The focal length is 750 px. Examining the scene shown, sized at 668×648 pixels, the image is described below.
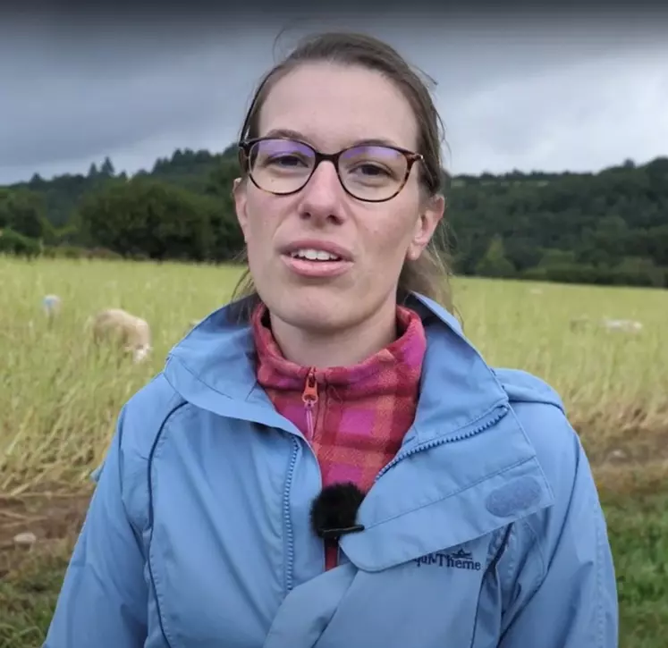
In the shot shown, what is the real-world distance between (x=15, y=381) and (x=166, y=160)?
0.76 meters

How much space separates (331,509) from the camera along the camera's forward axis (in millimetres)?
744

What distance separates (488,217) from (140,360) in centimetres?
135

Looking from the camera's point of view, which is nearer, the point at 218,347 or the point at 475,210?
the point at 218,347

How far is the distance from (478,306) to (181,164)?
139 cm

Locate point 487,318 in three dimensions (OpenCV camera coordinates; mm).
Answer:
(600, -21, 2943)

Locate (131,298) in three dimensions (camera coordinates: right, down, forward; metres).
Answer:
(-0.62, -0.08, 2.33)

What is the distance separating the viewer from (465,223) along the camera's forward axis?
256 centimetres

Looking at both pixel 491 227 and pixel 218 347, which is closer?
pixel 218 347

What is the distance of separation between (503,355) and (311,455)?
2013mm

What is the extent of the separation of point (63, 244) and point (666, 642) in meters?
1.85

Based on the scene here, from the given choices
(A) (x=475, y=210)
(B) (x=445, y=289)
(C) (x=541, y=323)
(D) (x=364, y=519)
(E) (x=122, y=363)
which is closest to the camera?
(D) (x=364, y=519)

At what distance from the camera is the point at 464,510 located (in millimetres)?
759

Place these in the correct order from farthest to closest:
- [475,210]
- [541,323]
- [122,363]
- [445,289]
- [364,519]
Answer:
[541,323] → [475,210] → [122,363] → [445,289] → [364,519]

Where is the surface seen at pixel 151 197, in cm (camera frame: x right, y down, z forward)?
(-52, -37, 217)

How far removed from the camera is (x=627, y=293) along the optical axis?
3.27m

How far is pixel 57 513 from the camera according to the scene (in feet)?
5.27

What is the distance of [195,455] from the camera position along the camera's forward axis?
83 cm

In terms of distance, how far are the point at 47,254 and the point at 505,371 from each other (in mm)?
1648

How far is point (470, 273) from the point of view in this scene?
2770mm

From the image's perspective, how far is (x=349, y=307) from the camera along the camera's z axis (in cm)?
80

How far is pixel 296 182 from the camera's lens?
79 centimetres

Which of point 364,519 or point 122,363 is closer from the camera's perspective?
point 364,519
